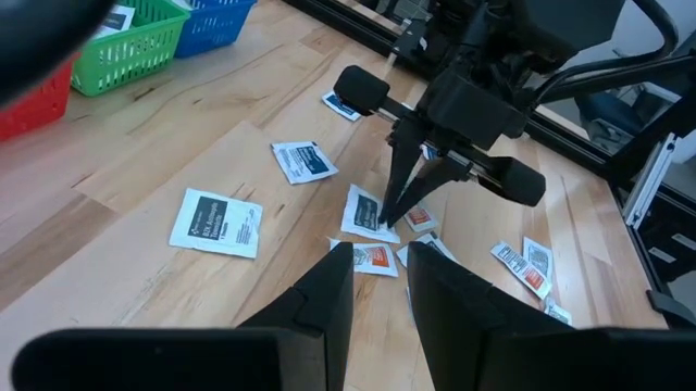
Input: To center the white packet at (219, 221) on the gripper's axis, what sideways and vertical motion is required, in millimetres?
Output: left 106 millimetres, down 47 millimetres
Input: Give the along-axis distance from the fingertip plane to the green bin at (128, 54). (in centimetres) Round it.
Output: 21 centimetres
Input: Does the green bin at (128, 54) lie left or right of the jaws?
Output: left
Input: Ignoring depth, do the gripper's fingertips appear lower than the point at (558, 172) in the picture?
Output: yes
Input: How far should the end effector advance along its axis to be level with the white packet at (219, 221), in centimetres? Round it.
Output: 14 centimetres
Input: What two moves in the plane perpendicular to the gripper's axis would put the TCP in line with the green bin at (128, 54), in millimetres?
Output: left 191 millimetres, up 69 millimetres
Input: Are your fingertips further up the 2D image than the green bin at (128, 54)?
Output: no
